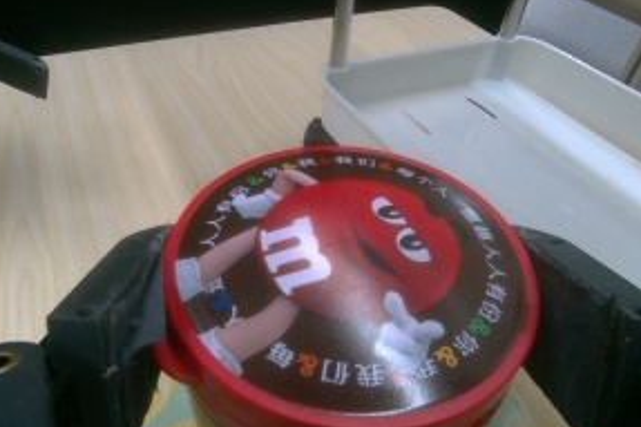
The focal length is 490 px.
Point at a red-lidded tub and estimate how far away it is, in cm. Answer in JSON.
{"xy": [351, 293], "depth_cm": 7.7}
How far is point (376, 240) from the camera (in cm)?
8.5
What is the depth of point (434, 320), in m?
0.075
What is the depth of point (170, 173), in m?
0.368
